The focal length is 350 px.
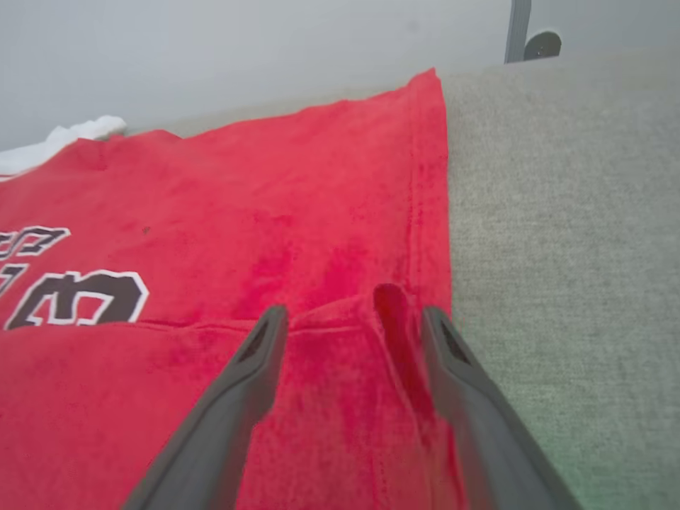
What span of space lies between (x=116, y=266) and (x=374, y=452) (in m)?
0.151

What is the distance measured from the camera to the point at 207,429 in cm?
6.8

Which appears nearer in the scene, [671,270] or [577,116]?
[671,270]

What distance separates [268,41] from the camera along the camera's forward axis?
0.401m

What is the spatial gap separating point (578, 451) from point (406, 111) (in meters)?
0.164

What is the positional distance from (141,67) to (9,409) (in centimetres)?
44.1

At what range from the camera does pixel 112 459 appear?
119 mm

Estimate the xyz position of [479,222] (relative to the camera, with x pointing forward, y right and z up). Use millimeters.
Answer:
(156, 63, 14)

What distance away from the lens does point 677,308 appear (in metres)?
0.118

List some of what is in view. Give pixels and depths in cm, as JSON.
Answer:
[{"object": "grey post", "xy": [517, 22], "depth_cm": 37.8}]

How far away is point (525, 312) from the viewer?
13.0cm

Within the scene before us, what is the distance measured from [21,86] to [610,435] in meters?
0.708

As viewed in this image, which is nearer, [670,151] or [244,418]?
[244,418]

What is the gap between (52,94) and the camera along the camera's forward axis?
484 mm

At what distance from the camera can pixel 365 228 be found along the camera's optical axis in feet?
0.494

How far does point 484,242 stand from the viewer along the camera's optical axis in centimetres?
15.0

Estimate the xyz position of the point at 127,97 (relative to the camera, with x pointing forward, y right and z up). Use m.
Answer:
(0.478, -0.288, 0.215)

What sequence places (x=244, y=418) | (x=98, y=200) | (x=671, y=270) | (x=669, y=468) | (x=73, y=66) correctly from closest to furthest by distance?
(x=244, y=418), (x=669, y=468), (x=671, y=270), (x=98, y=200), (x=73, y=66)
